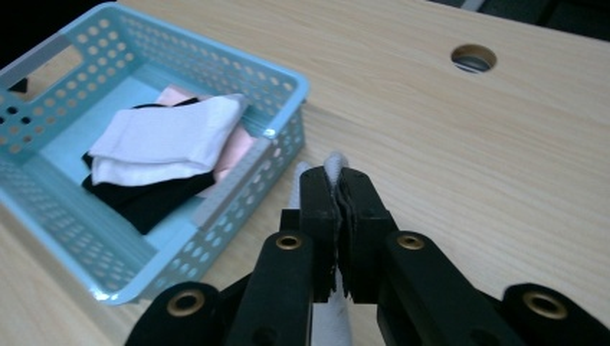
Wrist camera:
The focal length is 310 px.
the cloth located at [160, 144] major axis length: 127 mm
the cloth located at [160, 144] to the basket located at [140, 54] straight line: 178 mm
